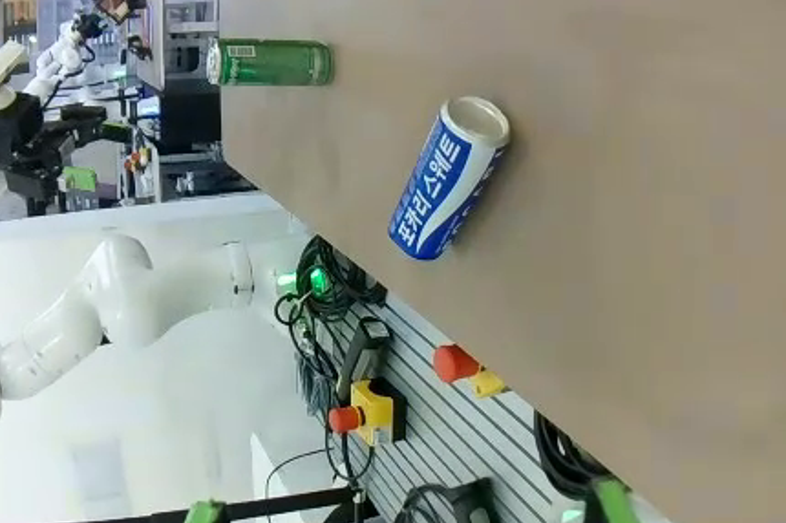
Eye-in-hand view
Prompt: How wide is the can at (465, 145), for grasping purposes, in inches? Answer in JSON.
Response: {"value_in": 2.0}

